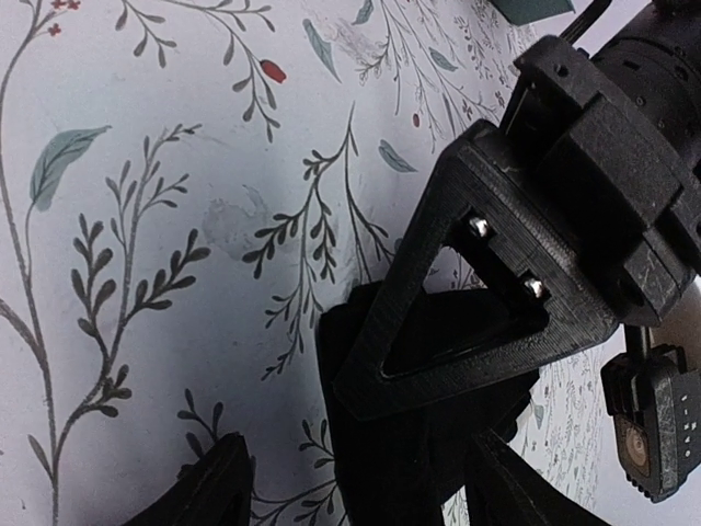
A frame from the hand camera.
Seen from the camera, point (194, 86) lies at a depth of 9.9 centimetres.
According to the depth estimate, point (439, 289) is 17.2 centimetres from the camera.
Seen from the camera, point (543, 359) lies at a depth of 8.5 centimetres.
